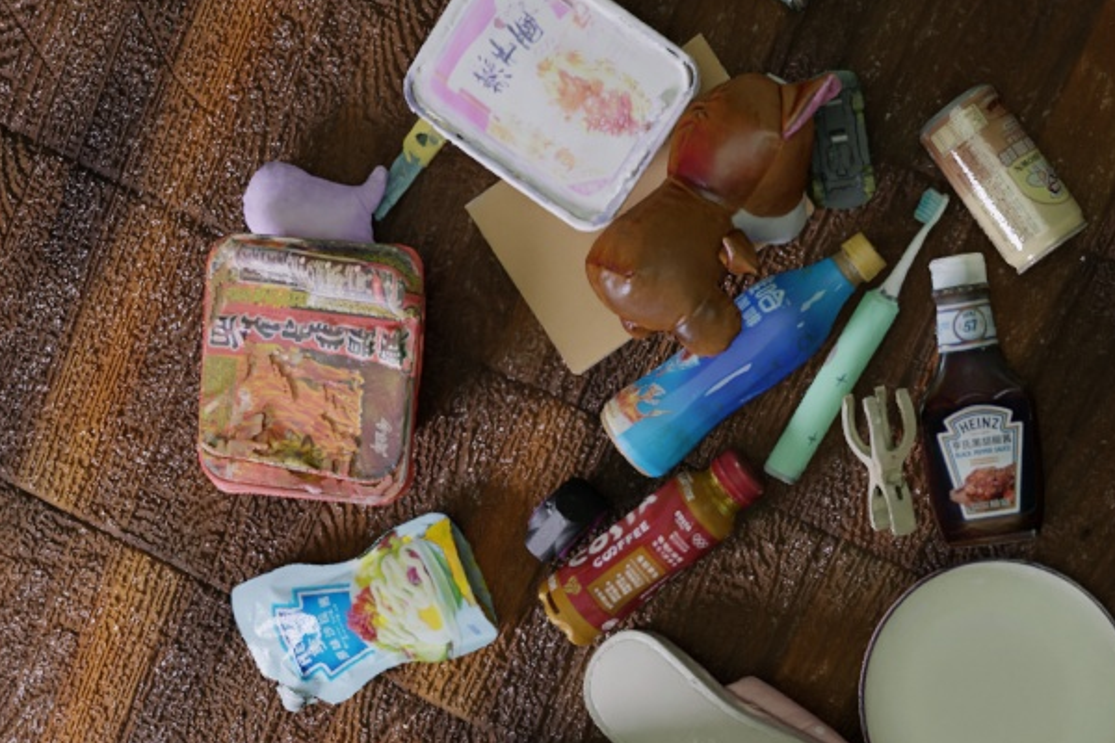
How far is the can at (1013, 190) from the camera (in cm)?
112.1
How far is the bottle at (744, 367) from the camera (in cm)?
116.8
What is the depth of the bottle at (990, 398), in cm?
115.1
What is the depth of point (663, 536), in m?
1.17
